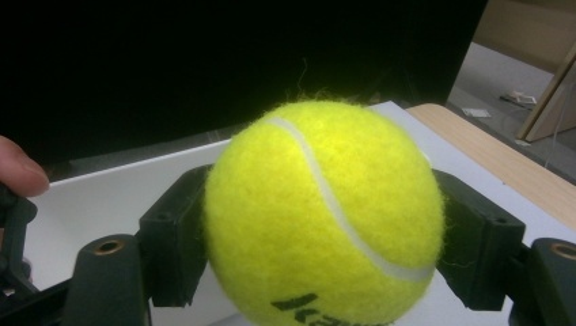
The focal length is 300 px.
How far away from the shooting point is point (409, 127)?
414 mm

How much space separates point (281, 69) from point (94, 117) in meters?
0.706

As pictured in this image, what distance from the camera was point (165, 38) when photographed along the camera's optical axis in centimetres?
92.9

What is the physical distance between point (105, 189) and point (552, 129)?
1.940m

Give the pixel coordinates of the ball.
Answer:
(325, 218)

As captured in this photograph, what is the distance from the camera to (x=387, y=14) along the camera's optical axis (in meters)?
1.164

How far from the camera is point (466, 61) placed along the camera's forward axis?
89.01 inches

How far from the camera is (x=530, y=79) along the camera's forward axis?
2022 millimetres

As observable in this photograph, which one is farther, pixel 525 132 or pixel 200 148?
pixel 525 132

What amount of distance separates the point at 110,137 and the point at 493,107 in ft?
6.623

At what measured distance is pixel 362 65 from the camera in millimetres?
1315

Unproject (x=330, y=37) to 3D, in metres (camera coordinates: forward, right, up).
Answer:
(1.149, 0.169, 0.489)

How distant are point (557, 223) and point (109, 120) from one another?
1213 millimetres

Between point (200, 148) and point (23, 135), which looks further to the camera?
point (23, 135)

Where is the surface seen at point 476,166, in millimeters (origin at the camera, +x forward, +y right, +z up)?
(351, 226, -4)

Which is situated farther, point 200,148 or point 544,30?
point 544,30

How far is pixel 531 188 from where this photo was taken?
35.2cm

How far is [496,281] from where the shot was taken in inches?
2.76
